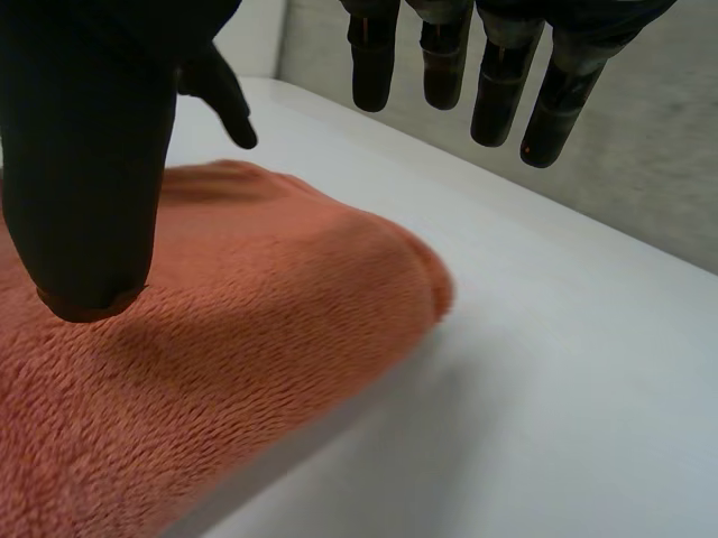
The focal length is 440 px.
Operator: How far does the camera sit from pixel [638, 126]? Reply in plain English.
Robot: Approximately 20.8 inches.
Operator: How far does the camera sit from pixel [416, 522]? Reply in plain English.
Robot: Approximately 6.2 inches.
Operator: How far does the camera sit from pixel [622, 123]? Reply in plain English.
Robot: Approximately 21.2 inches.
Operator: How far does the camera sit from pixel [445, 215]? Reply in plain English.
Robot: Approximately 16.9 inches.
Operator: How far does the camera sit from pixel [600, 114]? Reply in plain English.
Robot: Approximately 21.7 inches.
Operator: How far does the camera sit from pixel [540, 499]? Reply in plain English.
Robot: Approximately 7.0 inches.
